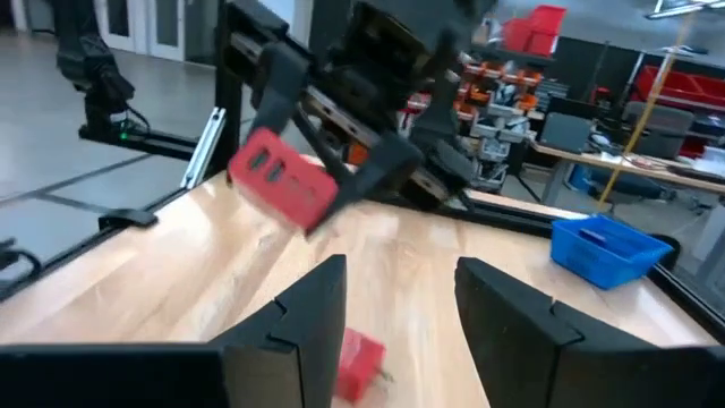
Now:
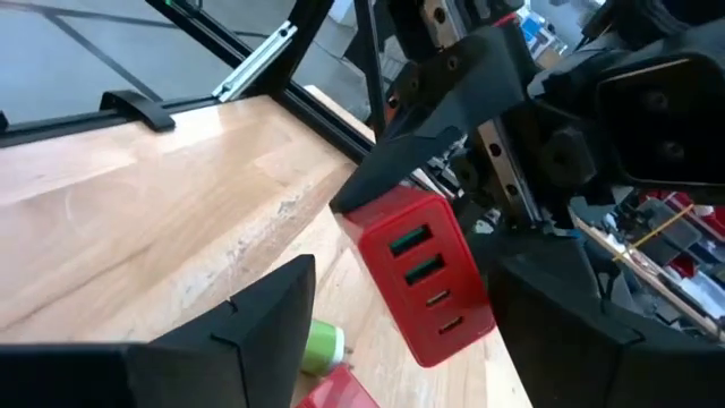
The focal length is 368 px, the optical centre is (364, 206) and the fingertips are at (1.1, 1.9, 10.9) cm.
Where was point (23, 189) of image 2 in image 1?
[64, 298]
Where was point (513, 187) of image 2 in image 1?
[352, 127]
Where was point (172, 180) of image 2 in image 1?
[168, 255]
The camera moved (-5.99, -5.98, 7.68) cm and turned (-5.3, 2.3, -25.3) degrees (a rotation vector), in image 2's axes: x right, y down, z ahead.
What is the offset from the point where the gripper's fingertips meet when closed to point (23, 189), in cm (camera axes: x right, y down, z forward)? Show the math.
In image 1: (64, 298)
Lens distortion: small
Corrected for the turn = (64, 298) rotated by (5.3, -2.3, 25.3) degrees = (36, 123)
Disparity in y = 123 − 189 = -66 px
Pixels from centre = 123 − 206 = -83 px
Depth = (focal length × move down − pixels from centre × move ahead) / disparity = (368 × (-5.98) − (-83) × 7.68) / (-66) = (-2200.64 − (-637.44)) / (-66) = -1563.2 / (-66) = 23.7 cm
Right of the camera ≈ -22.3 cm
Down from the camera ≈ -1.1 cm
Offset = (right, down, depth) − fingertips = (-22.3, -1.1, 23.7) − (1.1, 1.9, 10.9) = (-23.4, -3.0, 12.8) cm
Between the fingers? no
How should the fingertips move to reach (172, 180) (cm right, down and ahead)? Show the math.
In image 1: (168, 255)
Lens distortion: small
Corrected for the turn = (168, 255) rotated by (5.3, -2.3, 25.3) degrees = (154, 129)
Disparity in y = 129 − 180 = -51 px
Pixels from centre = 129 − 206 = -77 px
Depth = (focal length × move down − pixels from centre × move ahead) / disparity = (368 × (-5.98) − (-77) × 7.68) / (-51) = (-2200.64 − (-591.36)) / (-51) = -1609.28 / (-51) = 31.6 cm
Right of the camera = (x − centre x) × depth / focal length = (172 − 364) × 31.6 / 368 = -16.5 cm
Down from the camera = (y − centre y) × depth / focal length = (180 − 206) × 31.6 / 368 = -2.2 cm
Offset = (right, down, depth) − fingertips = (-16.5, -2.2, 31.6) − (1.1, 1.9, 10.9) = (-17.6, -4.1, 20.7) cm
Between the fingers? no
